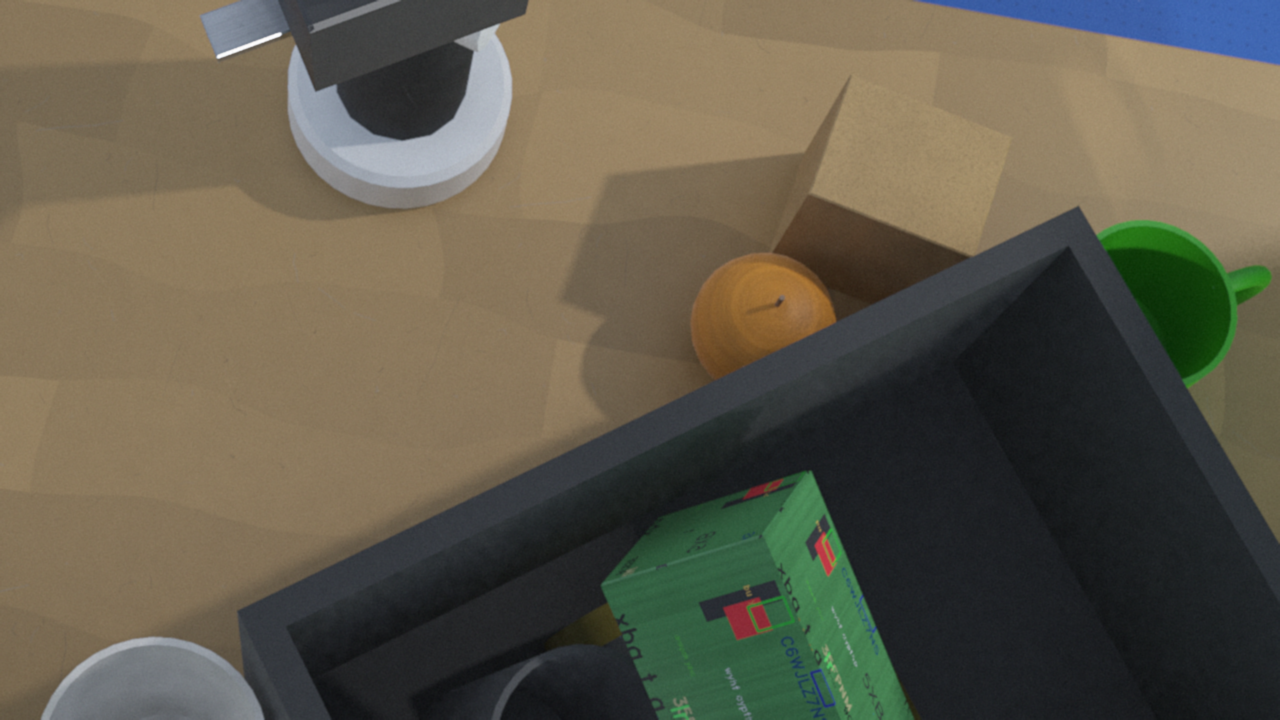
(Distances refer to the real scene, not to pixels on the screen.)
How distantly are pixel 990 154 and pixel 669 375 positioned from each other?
18.2 cm

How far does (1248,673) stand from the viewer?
928 mm

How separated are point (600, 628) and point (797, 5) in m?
0.355

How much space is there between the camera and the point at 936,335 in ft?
3.145

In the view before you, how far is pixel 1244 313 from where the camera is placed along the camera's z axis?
1103 mm

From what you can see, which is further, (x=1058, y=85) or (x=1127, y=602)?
(x=1058, y=85)

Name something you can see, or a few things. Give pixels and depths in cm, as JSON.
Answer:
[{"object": "box", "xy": [889, 192], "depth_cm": 98.8}]

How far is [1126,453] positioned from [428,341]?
0.324 m

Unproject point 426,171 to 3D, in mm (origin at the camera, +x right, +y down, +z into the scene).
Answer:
(-99, -87, 1021)

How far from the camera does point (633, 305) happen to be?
1.054m

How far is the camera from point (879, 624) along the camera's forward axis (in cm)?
102.4

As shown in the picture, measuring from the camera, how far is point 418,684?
3.227 feet

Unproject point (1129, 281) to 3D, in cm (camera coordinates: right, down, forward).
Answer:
(24.0, -3.8, 108.2)

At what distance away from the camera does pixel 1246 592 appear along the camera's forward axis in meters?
0.900

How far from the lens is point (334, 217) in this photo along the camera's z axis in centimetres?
104.4

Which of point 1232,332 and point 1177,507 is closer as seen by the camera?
point 1177,507

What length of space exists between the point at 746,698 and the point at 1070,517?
0.824ft

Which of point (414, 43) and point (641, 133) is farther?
point (641, 133)
